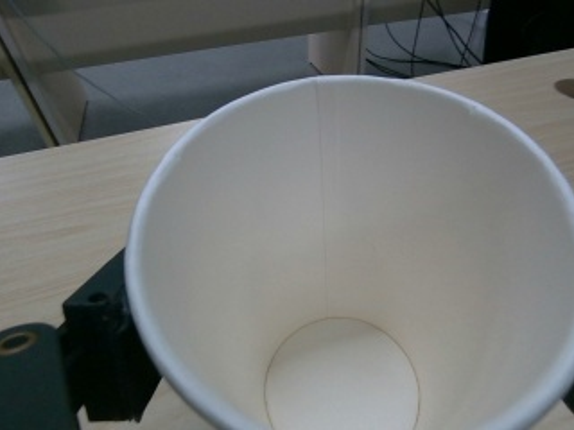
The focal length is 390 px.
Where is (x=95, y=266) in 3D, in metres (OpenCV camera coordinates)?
(-0.105, 0.028, 0.220)

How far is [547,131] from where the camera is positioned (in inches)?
11.34

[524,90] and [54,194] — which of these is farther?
[524,90]

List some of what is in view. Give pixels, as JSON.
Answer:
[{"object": "empty cup", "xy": [359, 269]}]

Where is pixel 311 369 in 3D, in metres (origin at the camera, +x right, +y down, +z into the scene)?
(0.010, 0.064, 0.160)

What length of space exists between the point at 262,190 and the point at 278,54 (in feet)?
6.939

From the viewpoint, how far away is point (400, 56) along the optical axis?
185.1cm

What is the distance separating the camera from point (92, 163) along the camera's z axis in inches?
11.72

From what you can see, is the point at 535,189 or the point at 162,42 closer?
the point at 535,189

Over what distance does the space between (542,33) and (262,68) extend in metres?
1.208

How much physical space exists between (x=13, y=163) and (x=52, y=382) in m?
0.313

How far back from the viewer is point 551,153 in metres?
0.267

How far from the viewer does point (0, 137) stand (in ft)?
5.587

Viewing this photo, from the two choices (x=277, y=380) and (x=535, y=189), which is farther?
(x=277, y=380)

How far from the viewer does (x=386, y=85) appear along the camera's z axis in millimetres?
93

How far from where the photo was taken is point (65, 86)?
1.522m

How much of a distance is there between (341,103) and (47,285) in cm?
19.2

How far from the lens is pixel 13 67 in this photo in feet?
4.179
